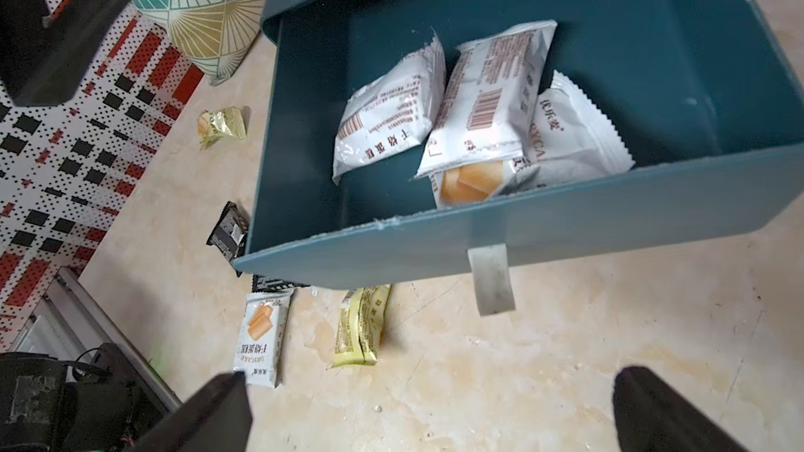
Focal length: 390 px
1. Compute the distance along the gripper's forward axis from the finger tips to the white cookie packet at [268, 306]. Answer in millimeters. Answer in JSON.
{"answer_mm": 239}
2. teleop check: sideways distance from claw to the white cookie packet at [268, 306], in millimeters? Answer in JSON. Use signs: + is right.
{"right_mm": -162}
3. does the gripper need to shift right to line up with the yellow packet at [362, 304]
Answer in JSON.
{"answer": false}
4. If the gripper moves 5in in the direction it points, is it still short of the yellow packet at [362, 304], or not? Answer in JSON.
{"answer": true}
